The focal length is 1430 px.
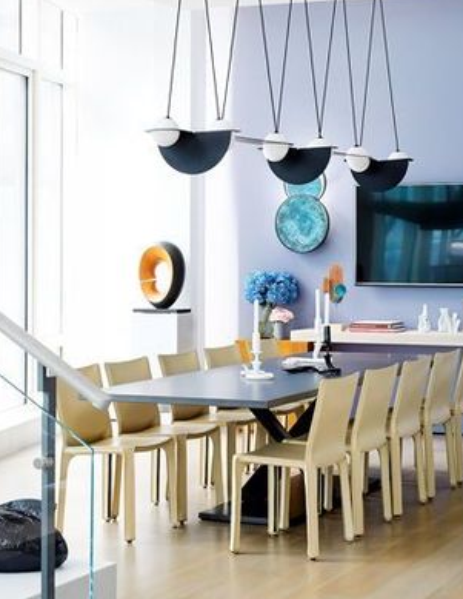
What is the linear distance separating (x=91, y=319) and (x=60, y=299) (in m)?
0.31

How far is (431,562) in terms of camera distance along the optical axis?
6594 mm

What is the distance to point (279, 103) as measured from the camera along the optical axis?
36.3 feet

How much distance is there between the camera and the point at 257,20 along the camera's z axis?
36.8ft

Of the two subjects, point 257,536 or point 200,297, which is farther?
point 200,297

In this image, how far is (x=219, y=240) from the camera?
38.0ft

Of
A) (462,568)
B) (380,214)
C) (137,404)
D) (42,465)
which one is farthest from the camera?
(380,214)

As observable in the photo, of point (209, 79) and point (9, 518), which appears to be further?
point (209, 79)

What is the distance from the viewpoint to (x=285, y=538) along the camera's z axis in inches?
286

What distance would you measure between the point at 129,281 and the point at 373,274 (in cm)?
211

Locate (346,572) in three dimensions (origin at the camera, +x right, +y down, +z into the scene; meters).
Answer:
(0.52, 1.22, 6.47)

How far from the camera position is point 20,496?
408 cm

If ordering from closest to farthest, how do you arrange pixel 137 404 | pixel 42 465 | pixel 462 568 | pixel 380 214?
pixel 42 465
pixel 462 568
pixel 137 404
pixel 380 214

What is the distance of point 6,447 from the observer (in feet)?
13.6

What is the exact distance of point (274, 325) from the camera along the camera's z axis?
10.9m

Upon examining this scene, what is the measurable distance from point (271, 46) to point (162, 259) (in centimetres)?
189

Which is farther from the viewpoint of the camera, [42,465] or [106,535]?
[106,535]

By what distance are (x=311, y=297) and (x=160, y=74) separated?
89.4 inches

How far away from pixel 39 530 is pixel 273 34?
769 centimetres

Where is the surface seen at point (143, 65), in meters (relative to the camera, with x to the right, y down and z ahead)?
(-0.73, -1.93, 11.75)

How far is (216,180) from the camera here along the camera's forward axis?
38.1ft

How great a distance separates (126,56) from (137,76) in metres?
0.20

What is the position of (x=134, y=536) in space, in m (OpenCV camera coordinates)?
(-0.48, 1.17, 7.18)
